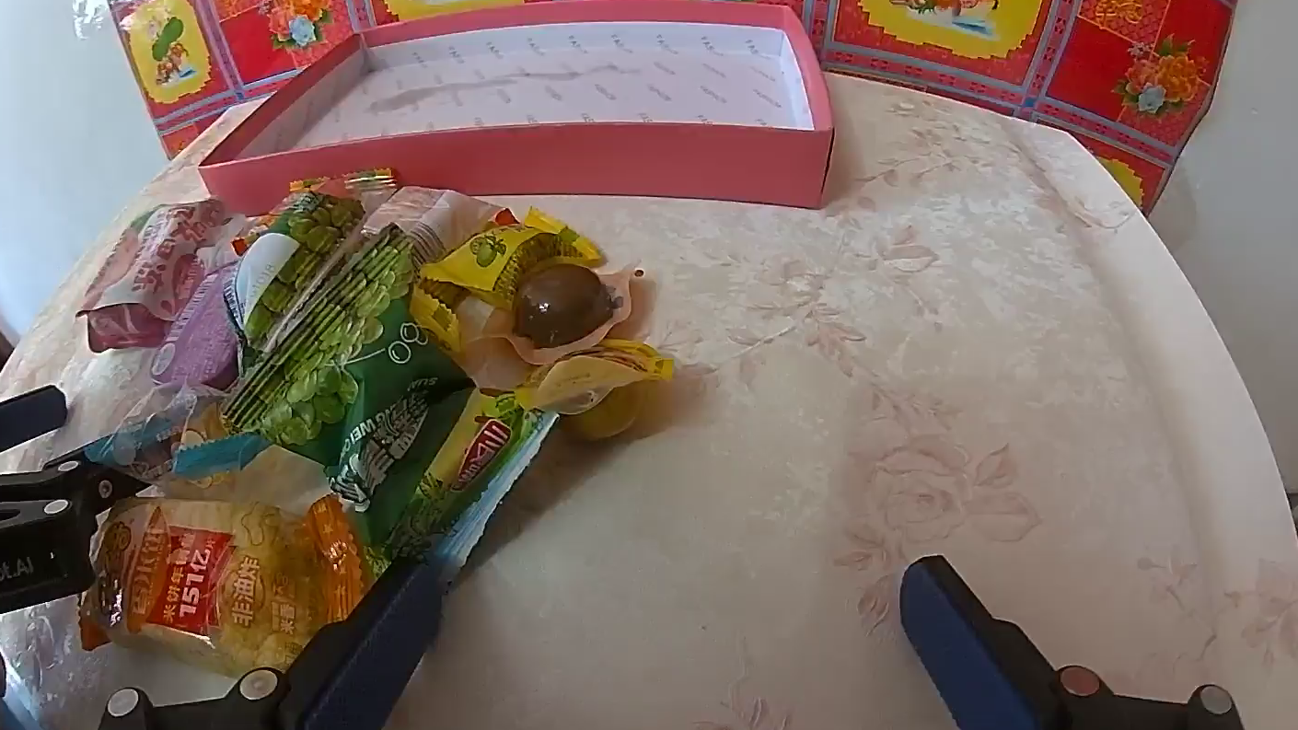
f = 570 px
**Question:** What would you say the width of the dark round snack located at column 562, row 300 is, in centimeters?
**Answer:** 2.6 cm

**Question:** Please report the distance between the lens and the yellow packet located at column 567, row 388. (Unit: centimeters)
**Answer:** 11.2 cm

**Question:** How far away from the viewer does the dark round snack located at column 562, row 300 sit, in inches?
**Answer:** 5.6 in

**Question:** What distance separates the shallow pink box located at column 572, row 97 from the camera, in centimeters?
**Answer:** 24.7 cm

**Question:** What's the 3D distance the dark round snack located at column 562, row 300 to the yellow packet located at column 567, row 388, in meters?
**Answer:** 0.039 m

